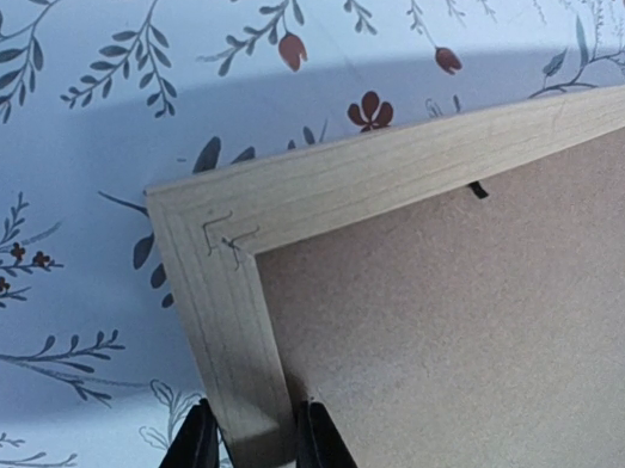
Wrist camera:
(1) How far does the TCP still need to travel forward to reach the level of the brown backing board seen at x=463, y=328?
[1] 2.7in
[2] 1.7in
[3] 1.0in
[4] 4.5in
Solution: 3
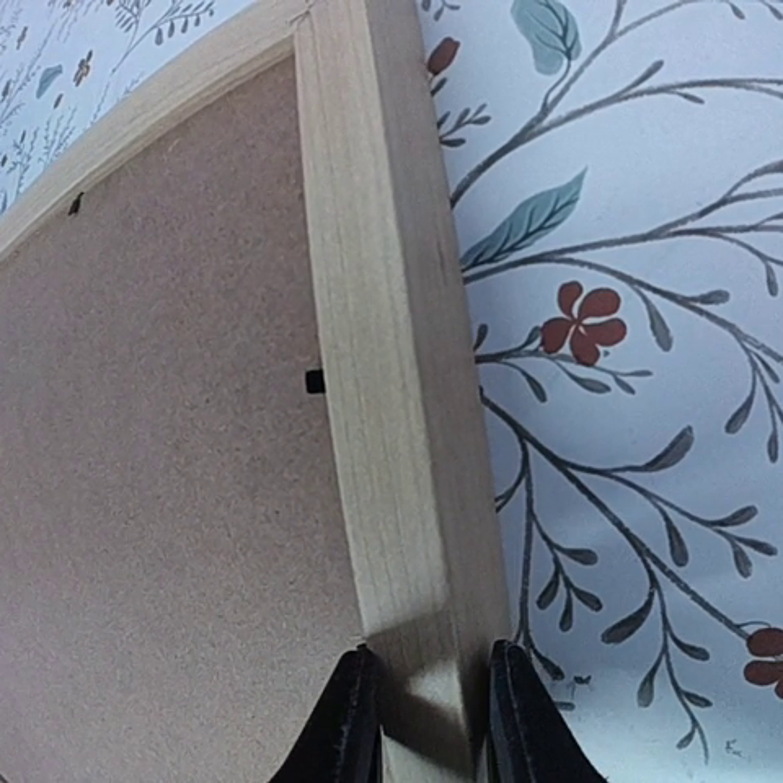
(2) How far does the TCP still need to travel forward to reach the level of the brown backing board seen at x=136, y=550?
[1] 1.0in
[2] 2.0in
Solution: 2
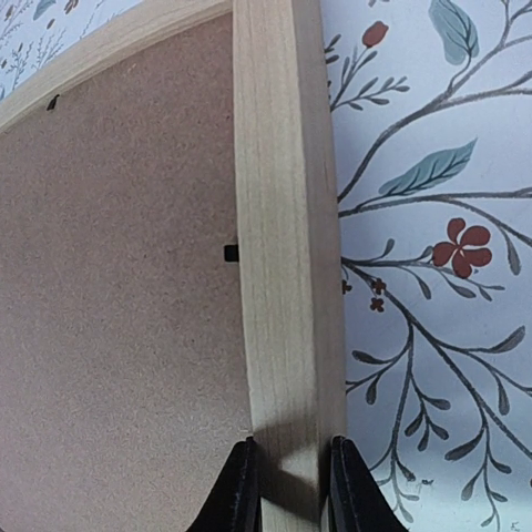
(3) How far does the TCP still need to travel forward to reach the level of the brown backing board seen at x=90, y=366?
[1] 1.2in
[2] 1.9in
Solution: 2
